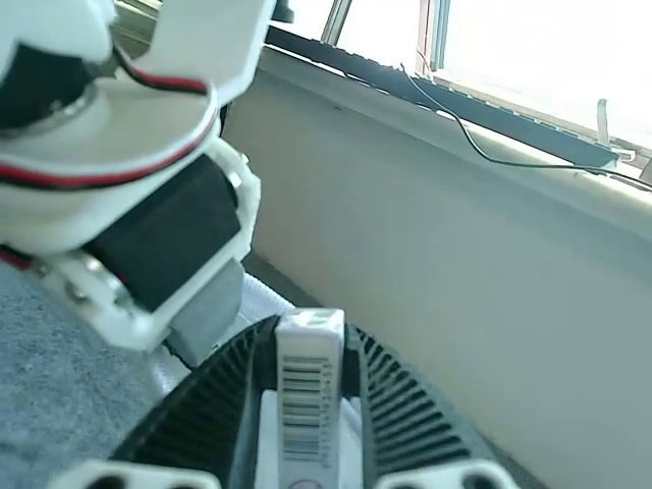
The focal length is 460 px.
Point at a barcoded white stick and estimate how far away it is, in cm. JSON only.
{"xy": [309, 333], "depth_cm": 11.3}
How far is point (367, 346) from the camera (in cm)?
11.9
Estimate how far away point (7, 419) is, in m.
0.29
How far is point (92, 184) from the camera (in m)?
0.07
